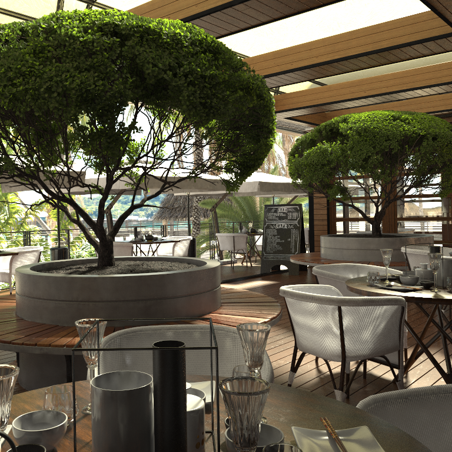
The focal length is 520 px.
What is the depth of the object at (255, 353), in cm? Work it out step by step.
Endpoints: (262, 323), (252, 376)
True size ≈ 13.0 cm
Size in pixels = √((262 - 252)² + (376 - 323)²) = 54 px
Depth = focal length × true size / size in pixels = 520 × 13.0 / 54 = 125.2 cm
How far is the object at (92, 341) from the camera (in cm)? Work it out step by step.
Endpoints: (90, 318), (90, 414)
True size ≈ 24.5 cm
Size in pixels = 414 - 318 = 96 px
Depth = focal length × true size / size in pixels = 520 × 24.5 / 96 = 132.7 cm
